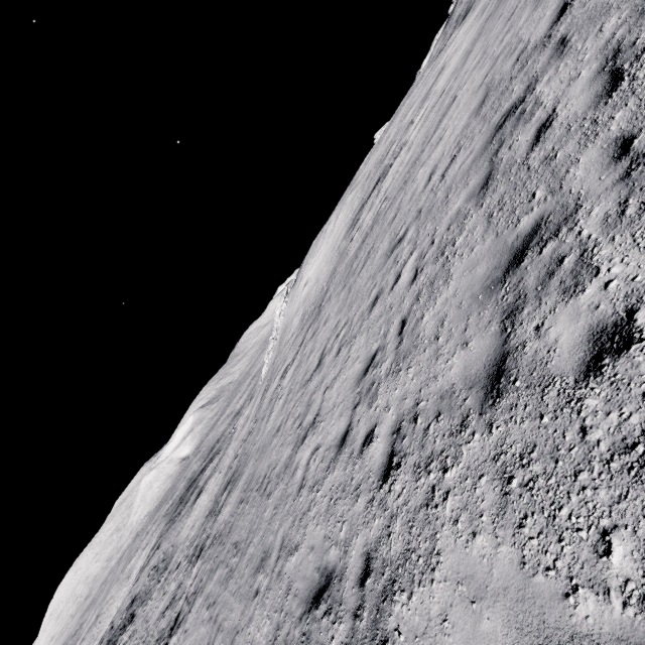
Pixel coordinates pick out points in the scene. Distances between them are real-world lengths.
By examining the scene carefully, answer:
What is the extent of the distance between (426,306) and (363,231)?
11476 millimetres

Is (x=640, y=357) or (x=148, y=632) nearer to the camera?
(x=640, y=357)

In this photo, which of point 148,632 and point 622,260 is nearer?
point 622,260

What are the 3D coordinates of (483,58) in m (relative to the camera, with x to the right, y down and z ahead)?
(5.25, -8.61, 10.53)

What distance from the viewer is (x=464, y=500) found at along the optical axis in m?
3.32

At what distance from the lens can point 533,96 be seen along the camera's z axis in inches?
231

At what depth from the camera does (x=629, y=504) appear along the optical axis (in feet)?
6.86

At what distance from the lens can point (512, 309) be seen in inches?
153

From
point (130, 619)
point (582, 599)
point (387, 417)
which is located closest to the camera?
point (582, 599)

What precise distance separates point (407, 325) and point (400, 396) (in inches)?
63.9

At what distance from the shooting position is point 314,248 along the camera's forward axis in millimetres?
28703

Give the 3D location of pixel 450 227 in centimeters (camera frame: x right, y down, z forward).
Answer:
(265, -196, 664)

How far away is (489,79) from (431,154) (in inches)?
95.8

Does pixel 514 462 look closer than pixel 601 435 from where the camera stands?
No

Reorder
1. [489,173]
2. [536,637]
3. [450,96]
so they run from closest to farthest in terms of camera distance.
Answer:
[536,637]
[489,173]
[450,96]

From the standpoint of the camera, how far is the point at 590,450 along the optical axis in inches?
96.0

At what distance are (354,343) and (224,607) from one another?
8.97 m

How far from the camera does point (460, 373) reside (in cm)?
429

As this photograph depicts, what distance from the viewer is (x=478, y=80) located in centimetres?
982

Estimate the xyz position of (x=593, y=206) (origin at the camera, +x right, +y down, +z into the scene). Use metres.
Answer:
(2.89, -1.24, 3.44)

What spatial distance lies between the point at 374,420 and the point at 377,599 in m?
2.63

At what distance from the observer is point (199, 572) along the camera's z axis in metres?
16.8

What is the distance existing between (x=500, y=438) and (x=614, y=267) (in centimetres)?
189
